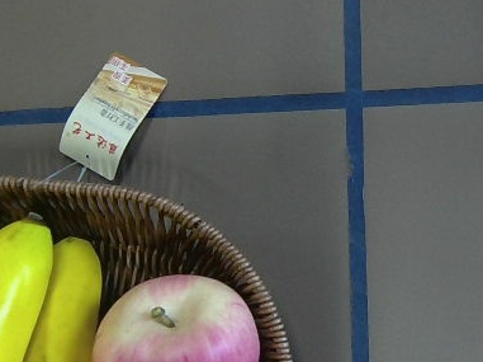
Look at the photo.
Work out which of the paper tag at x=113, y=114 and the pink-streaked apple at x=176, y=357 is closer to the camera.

the pink-streaked apple

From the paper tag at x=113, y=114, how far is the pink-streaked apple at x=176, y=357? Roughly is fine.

16 centimetres

